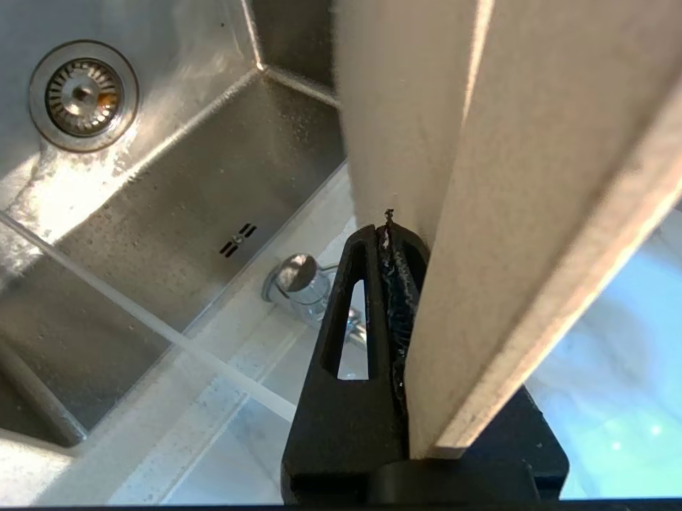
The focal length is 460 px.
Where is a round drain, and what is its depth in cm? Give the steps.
Position in the image: (83, 87)
Endpoints: (84, 41), (84, 151)
Span in the image = 151 - 41 = 110 px
Actual span ≈ 11.3 cm
Depth = focal length * actual span / span in the image = 460 * 11.3 / 110 = 47.3 cm
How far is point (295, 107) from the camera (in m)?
0.624
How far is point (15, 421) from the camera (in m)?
0.364
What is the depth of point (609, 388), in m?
0.518
